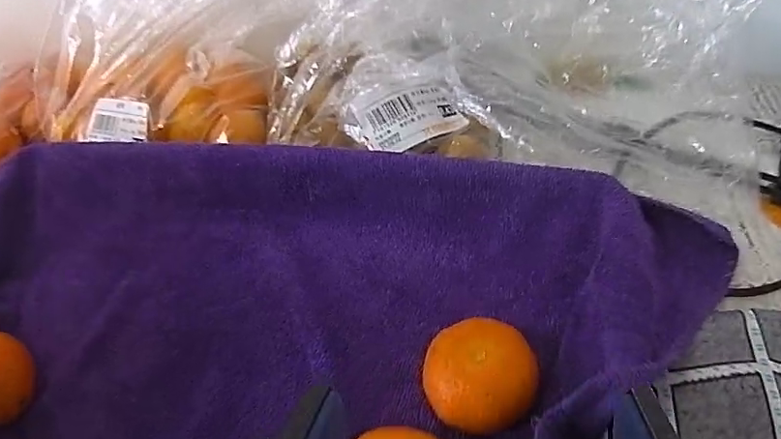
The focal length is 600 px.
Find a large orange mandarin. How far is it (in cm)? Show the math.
Position in the image: (480, 364)
Edge pixels: (422, 376), (538, 376)
Size in the image = 538 − 422 = 116 px
Physical size ≈ 3.9 cm
Depth = focal length × physical size ÷ size in the image = 600 × 3.9 ÷ 116 = 20.2 cm
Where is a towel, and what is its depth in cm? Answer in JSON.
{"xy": [179, 289], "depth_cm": 24.5}
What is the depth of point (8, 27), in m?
0.347
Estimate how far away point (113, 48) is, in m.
0.309
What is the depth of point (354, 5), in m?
0.307
